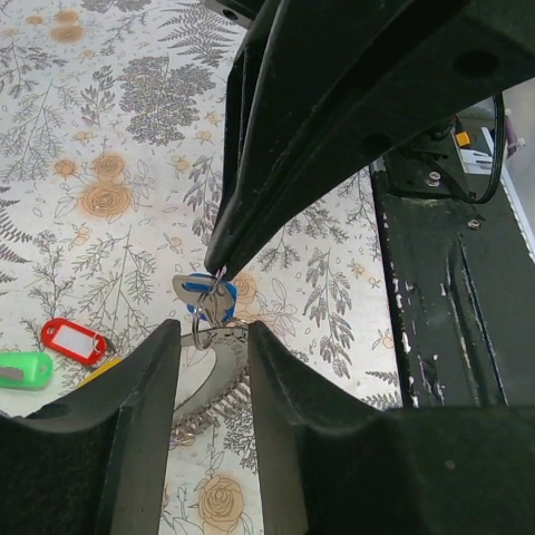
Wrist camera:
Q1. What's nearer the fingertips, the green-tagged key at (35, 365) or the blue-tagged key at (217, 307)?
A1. The blue-tagged key

